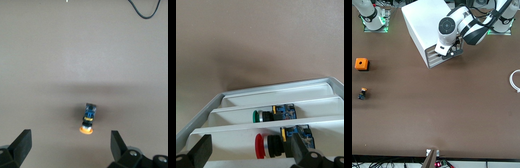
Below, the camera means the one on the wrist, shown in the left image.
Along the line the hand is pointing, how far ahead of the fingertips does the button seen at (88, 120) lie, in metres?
0.206 m.
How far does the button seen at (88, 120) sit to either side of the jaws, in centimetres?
3.1 cm to the right.
